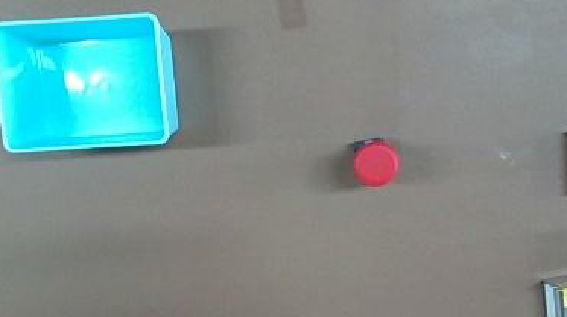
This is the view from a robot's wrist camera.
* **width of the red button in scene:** 3.9 centimeters
